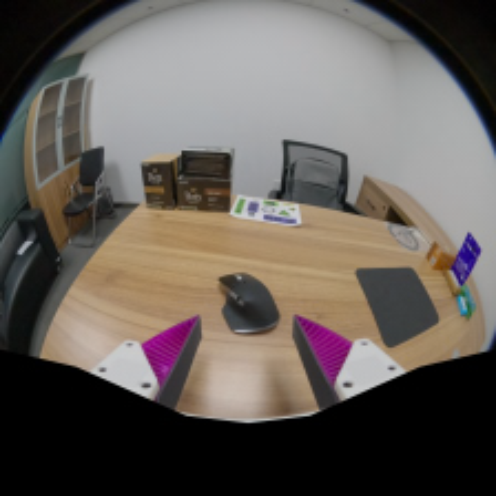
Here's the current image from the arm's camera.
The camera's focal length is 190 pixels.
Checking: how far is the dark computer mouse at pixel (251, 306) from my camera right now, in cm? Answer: 26.8
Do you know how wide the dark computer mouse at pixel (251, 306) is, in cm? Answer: 7.7
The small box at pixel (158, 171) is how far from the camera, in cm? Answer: 44.4
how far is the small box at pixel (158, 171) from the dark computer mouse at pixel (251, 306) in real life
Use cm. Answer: 41.2
